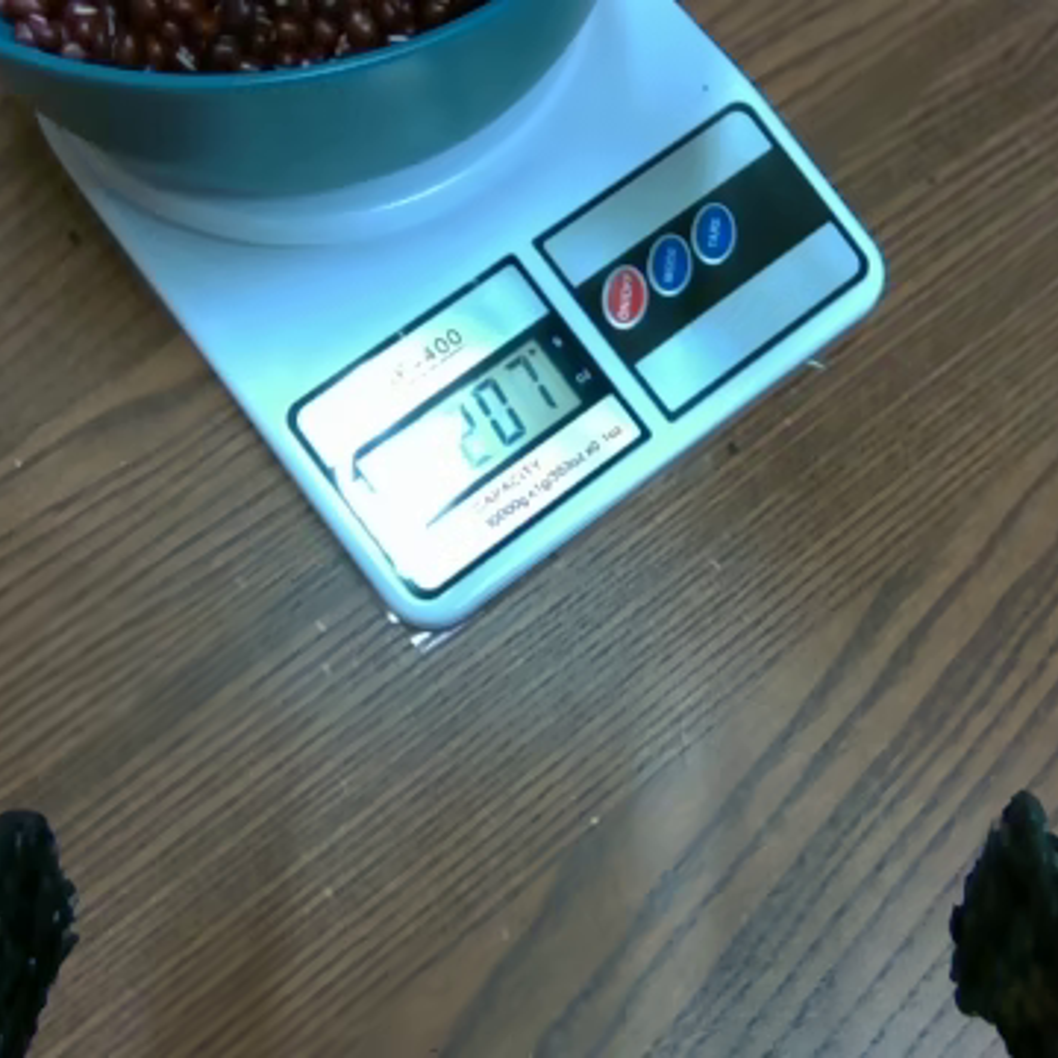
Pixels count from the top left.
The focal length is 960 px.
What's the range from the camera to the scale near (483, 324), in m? 0.228 metres
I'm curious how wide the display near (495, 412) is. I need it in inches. 0.8 inches
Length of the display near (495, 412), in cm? 5.1 centimetres
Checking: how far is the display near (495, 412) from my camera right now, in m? 0.226 metres
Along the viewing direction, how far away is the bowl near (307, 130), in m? 0.169 metres
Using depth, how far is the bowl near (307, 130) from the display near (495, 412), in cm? 7.8 centimetres
